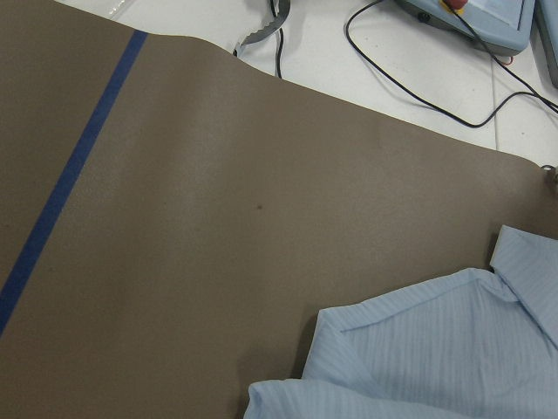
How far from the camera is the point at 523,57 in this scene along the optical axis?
60.2 cm

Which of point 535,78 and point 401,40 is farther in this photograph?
point 535,78

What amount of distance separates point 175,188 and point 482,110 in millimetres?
444

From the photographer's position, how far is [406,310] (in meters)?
0.273

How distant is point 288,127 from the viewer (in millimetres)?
310

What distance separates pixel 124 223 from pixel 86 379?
0.089 metres

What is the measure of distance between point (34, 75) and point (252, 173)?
6.32 inches

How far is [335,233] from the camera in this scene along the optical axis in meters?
0.284

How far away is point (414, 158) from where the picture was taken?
33.0 centimetres

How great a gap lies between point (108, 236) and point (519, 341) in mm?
286

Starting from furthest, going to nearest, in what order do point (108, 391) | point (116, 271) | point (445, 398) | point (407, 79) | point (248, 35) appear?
point (407, 79) → point (248, 35) → point (445, 398) → point (116, 271) → point (108, 391)

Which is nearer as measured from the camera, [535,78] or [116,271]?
[116,271]

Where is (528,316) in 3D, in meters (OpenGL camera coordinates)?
(0.184, -0.077, -0.298)

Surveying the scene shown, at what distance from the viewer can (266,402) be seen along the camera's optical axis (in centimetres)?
22.5

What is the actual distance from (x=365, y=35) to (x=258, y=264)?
1.314 ft

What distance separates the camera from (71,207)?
0.800 feet

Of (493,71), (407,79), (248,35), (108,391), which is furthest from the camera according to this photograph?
(493,71)

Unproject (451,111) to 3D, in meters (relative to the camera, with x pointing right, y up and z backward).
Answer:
(0.219, 0.128, -0.518)

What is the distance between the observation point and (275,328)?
24.7 centimetres

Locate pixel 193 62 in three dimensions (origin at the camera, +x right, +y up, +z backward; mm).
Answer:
(-65, 115, -311)

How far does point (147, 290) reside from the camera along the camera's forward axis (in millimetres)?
236

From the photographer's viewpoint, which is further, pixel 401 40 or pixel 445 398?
pixel 401 40

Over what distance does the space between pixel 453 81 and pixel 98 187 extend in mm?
476
